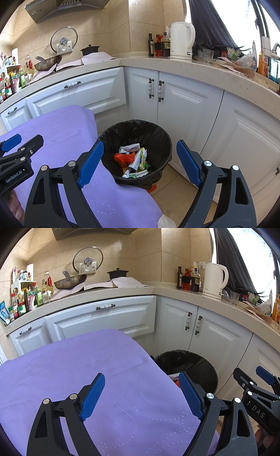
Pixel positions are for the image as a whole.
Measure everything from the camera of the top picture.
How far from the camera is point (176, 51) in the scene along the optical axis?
56.2cm

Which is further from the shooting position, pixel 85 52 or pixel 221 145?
pixel 85 52

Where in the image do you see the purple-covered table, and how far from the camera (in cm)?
(66, 129), 30.1 cm

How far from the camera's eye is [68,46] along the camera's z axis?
2.605ft

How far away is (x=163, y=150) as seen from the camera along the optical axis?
0.357 metres

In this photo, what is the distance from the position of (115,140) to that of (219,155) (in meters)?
0.475

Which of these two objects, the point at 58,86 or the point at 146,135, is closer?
the point at 146,135

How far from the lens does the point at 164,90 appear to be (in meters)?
0.541

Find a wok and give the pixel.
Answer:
(47,64)

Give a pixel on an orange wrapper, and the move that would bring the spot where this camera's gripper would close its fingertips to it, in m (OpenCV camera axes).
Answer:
[122, 158], offset (-0.067, 0.136, 0.248)

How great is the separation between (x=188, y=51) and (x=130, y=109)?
2.150ft

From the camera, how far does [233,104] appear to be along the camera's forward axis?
0.873 ft

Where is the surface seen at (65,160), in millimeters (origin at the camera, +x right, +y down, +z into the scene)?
(-184, 116, 200)

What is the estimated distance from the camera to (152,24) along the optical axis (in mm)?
805

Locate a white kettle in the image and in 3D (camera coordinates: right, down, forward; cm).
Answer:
(182, 40), at (25.4, -43.9, 51.0)

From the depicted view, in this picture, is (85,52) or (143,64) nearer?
(143,64)

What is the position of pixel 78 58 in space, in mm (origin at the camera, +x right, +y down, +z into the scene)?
(-714, -635, 982)

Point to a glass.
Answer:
[208, 55]

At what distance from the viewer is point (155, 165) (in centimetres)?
35.4

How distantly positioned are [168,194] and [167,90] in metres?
0.710

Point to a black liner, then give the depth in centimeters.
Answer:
(136,129), 47.2 centimeters

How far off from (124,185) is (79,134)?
0.200 metres

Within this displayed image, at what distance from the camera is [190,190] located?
0.597 meters
